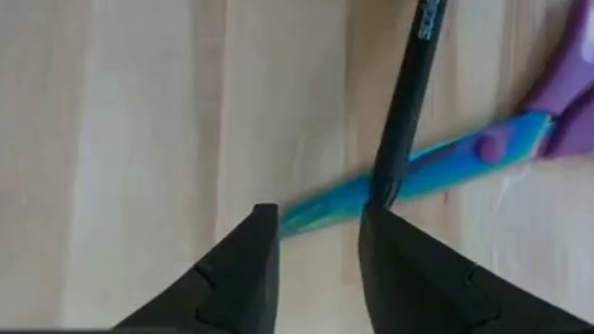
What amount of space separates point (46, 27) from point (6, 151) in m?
0.04

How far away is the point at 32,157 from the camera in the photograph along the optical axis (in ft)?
0.51

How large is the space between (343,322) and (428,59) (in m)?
0.09

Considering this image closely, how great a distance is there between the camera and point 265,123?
0.17m

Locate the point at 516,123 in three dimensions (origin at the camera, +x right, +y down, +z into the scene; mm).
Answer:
(79, -16, 180)

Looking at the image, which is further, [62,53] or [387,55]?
[387,55]

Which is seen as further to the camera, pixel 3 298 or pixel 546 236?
pixel 546 236

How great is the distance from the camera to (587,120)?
0.18 meters

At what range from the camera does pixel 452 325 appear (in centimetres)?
6.4

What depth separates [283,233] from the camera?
0.17 meters

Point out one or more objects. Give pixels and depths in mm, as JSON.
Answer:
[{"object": "blades", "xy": [436, 165], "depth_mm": 174}]

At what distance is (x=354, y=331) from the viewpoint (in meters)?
0.17

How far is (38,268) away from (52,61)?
0.07 metres

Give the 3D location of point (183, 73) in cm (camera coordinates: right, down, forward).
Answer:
(-3.9, -3.2, 16.8)

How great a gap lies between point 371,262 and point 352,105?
0.299ft

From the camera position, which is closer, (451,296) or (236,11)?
(451,296)

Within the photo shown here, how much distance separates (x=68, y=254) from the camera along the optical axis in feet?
0.51

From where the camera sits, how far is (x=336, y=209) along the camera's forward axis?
0.551 ft
